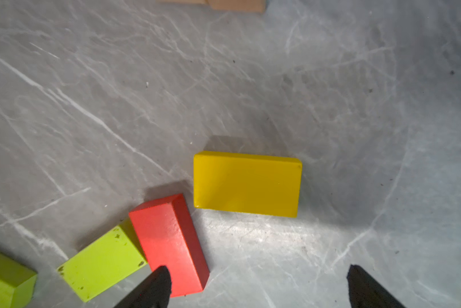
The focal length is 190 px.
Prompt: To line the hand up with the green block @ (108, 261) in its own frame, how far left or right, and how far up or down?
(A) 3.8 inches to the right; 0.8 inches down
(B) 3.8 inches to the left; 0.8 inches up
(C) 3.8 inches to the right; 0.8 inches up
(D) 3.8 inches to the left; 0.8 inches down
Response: (D) 3.8 inches to the left; 0.8 inches down

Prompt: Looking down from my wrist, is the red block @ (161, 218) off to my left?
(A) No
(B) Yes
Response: (B) Yes

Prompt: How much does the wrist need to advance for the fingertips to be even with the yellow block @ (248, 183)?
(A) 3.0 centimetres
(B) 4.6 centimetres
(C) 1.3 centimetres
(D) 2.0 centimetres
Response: (A) 3.0 centimetres

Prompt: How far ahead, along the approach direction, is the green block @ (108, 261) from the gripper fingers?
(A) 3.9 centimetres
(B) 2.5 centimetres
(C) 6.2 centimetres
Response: (B) 2.5 centimetres

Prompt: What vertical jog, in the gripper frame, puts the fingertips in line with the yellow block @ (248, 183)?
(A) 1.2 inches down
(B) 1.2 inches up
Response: (B) 1.2 inches up

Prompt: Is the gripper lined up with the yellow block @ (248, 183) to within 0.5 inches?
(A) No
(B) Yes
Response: (A) No

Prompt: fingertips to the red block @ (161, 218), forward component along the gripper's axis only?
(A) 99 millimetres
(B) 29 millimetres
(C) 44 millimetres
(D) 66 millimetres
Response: (B) 29 millimetres

